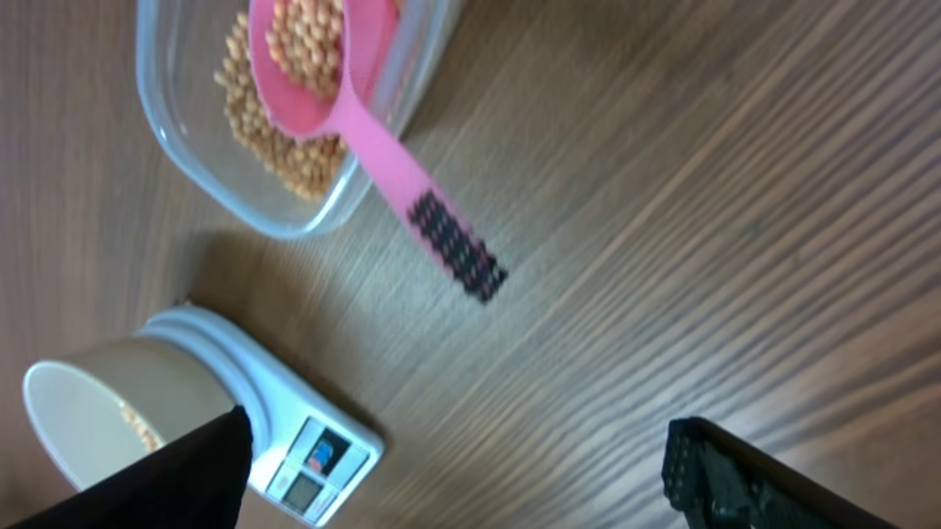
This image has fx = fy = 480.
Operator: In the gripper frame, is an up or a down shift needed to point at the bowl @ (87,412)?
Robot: Down.
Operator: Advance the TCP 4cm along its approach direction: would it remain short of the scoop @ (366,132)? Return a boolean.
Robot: True
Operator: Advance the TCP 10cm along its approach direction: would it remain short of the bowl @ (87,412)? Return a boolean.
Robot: True
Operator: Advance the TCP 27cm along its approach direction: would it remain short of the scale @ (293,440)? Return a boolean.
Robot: False
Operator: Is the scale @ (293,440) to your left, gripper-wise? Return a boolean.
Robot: True
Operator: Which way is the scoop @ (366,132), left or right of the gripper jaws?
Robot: Left.
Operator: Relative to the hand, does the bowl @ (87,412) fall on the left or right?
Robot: Left.
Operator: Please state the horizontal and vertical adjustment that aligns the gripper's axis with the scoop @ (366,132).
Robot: Left 3.6cm, then up 4.3cm.
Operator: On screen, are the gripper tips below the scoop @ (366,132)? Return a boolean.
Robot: True.
